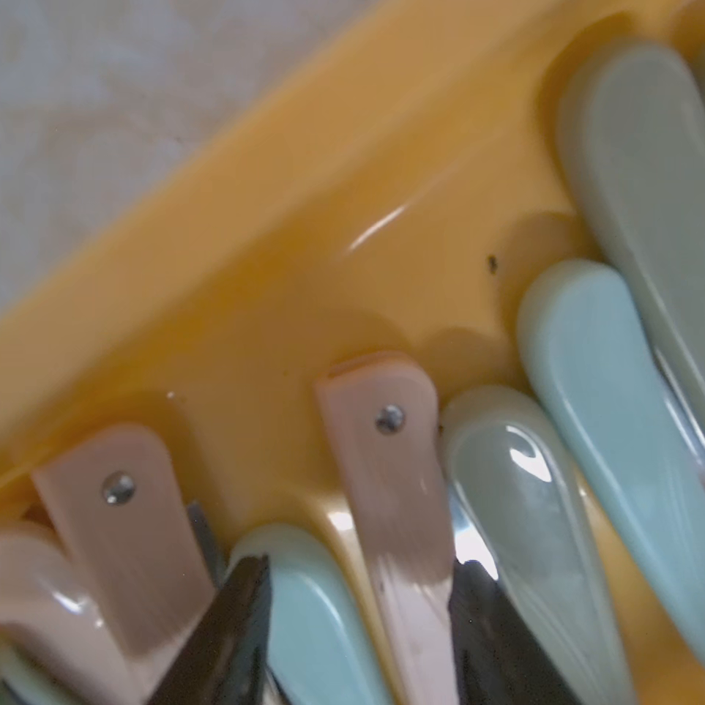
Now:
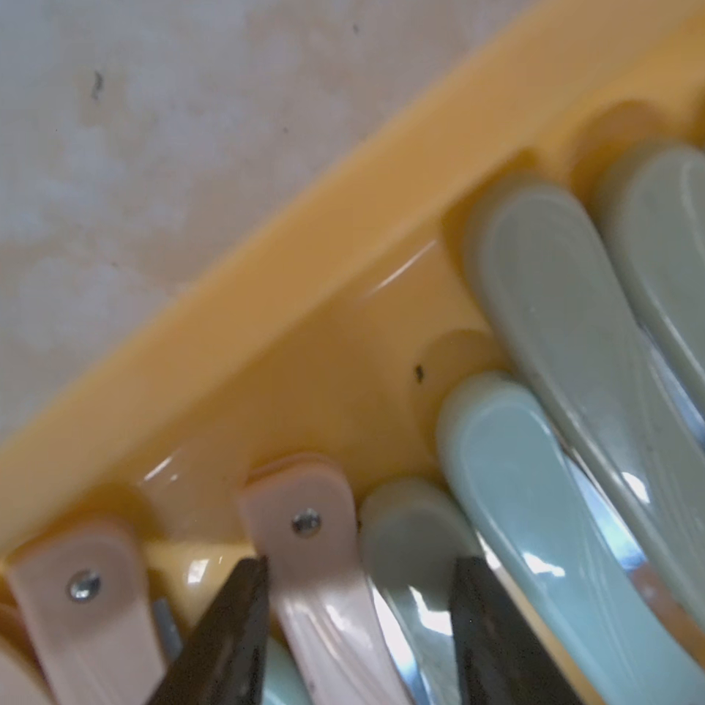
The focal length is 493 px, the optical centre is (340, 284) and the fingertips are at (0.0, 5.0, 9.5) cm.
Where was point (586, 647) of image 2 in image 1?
[652, 545]
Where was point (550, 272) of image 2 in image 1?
[643, 144]
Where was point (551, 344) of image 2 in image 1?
[643, 223]
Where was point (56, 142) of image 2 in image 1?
[119, 0]
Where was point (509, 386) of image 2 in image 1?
[597, 271]
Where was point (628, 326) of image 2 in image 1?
out of view
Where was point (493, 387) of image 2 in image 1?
[579, 273]
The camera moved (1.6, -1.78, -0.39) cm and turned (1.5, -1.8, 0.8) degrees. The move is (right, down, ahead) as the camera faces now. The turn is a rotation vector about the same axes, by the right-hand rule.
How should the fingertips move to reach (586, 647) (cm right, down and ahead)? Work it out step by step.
In image 1: (652, 545)
Lens distortion: small
With the camera's turn undone = (652, 545) rotated by (-1.5, 1.8, -0.8) degrees = (683, 563)
Shift in x = 683 − 586 = 97 px
Pixels from centre = 683 − 340 = 343 px
Depth = (focal length × move right − pixels from centre × move ahead) / shift = (493 × 1.6 − 343 × (-0.39)) / 97 = (788.8 − (-133.77)) / 97 = 922.57 / 97 = 9.5 cm
Right of the camera ≈ 4.7 cm
Down from the camera ≈ 6.6 cm
From the fingertips = (right, down, depth) − fingertips = (4.7, 6.6, 9.5) − (0.0, 5.0, 9.5) = (4.7, 1.6, 0.0) cm
Is that point where the fingertips would close? maybe
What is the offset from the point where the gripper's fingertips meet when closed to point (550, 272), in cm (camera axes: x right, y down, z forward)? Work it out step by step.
In image 1: (643, 144)
Lens distortion: small
With the camera's turn undone = (643, 144) rotated by (-1.5, 1.8, -0.8) degrees = (661, 151)
Shift in y = 151 − 272 = -121 px
Pixels from centre = 151 − 284 = -133 px
Depth = (focal length × move down − pixels from centre × move ahead) / shift = (493 × (-1.78) − (-133) × (-0.39)) / (-121) = (-877.54 − 51.87) / (-121) = -929.41 / (-121) = 7.7 cm
Right of the camera = (x − centre x) × depth / focal length = (550 − 340) × 7.7 / 493 = 3.3 cm
Down from the camera = (y − centre y) × depth / focal length = (272 − 284) × 7.7 / 493 = -0.2 cm
From the fingertips = (right, down, depth) − fingertips = (3.3, -0.2, 7.7) − (0.0, 5.0, 9.5) = (3.3, -5.2, -1.8) cm
Is that point where the fingertips would close? no
